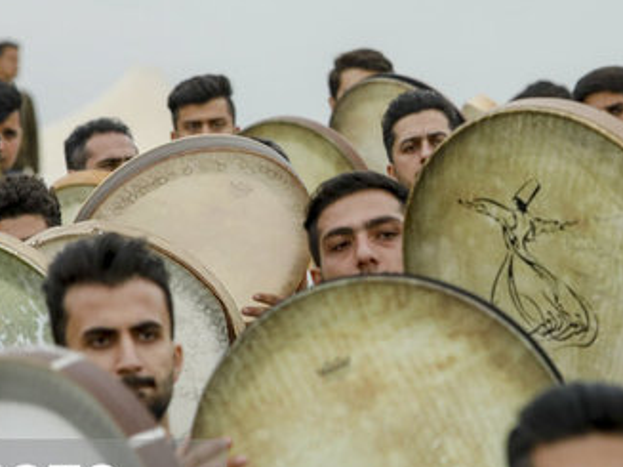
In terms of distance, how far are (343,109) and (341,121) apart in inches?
2.7

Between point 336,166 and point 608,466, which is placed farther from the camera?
point 336,166

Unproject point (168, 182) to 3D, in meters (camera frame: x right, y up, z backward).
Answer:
(-0.50, 0.18, -6.75)

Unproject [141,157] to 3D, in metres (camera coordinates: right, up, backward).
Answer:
(-0.60, 0.27, -6.81)

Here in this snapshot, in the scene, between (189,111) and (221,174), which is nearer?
(221,174)

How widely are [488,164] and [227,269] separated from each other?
1842 mm

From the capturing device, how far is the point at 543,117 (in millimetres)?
4808

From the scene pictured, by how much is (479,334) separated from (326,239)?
5.92ft

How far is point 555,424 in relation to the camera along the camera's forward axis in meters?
3.13

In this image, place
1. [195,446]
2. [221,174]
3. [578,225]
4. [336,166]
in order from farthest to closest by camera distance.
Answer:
[336,166]
[221,174]
[578,225]
[195,446]

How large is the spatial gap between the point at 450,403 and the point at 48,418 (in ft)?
3.48

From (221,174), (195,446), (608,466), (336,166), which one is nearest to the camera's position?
(608,466)

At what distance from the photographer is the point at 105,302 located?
13.6 feet

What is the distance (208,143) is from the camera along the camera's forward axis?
6.81m

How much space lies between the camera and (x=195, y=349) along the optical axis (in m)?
5.34

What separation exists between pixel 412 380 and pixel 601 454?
0.81 metres

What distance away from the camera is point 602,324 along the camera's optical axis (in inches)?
186

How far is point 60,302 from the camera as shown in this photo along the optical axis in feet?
13.9

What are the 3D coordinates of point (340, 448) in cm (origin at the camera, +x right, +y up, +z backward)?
(6, -43, -384)

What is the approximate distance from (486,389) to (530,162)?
3.86 feet

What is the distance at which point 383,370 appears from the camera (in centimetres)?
385

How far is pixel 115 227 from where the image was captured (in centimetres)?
596

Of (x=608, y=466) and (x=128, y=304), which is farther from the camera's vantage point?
(x=128, y=304)
